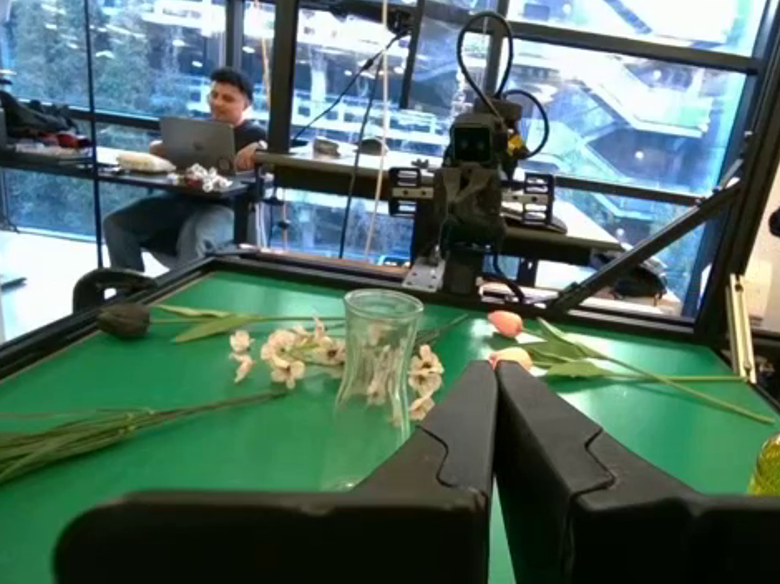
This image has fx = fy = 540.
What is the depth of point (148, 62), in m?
3.168
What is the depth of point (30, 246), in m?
3.392
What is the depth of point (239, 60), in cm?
313.6
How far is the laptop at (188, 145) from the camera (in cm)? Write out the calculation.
Physical size: about 28.8 cm
Opposite edges: (164, 143), (234, 149)
Size in the image = sqrt((234 - 164)^2 + (149 - 143)^2) = 70 px
Distance = focal length * physical size / size in the image = 540 * 28.8 / 70 = 222.2 cm
